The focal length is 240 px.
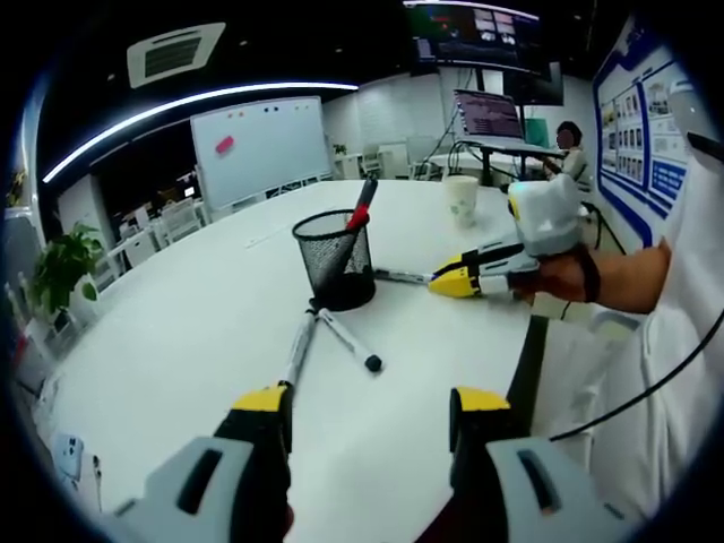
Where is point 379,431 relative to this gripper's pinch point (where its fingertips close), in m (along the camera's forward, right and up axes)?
(0.025, 0.009, -0.065)

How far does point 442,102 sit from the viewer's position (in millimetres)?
3708

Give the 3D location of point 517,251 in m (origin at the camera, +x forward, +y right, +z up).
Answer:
(0.240, 0.171, 0.028)

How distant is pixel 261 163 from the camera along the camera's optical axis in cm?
120.1

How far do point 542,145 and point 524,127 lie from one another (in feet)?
0.586

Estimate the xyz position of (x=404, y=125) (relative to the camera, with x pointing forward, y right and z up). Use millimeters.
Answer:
(4450, 738, 3307)

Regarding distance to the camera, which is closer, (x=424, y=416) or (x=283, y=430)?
(x=283, y=430)

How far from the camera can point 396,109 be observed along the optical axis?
4354 millimetres

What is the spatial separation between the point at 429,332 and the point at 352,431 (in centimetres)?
12.4

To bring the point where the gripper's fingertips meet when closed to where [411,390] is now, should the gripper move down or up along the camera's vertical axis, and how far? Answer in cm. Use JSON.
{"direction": "down", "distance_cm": 4.4}

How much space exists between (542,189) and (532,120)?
159.2 centimetres

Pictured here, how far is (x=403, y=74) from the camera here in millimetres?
3790

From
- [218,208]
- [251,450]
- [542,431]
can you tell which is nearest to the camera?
[251,450]

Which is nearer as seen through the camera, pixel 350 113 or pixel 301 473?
pixel 301 473

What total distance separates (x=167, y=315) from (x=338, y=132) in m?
6.504

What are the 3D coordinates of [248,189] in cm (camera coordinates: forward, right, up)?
(119.8, -71.7, 50.4)

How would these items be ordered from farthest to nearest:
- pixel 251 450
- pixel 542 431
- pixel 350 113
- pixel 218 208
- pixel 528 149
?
1. pixel 350 113
2. pixel 218 208
3. pixel 528 149
4. pixel 542 431
5. pixel 251 450

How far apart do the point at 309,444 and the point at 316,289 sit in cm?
17.1

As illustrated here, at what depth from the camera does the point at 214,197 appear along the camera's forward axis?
106.3cm

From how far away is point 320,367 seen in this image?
0.210 meters

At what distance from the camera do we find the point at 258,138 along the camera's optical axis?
1127mm

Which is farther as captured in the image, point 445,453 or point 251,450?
point 445,453

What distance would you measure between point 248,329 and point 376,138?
19.081 ft

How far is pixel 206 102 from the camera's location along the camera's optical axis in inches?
109.02

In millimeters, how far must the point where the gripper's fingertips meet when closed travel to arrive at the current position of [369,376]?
81

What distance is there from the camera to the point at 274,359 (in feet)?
0.731

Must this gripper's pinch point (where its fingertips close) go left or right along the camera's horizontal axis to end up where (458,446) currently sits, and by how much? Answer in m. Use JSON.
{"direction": "right", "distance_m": 0.036}
